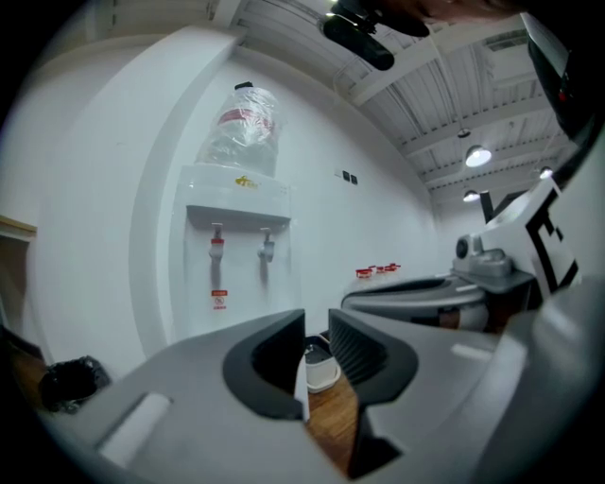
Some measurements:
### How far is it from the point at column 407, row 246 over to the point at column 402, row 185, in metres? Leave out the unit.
1.08

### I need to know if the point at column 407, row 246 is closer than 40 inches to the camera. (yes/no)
no

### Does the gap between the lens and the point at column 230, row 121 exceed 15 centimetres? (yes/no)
yes

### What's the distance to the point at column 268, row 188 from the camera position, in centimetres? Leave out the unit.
33

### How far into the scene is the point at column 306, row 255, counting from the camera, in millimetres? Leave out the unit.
880

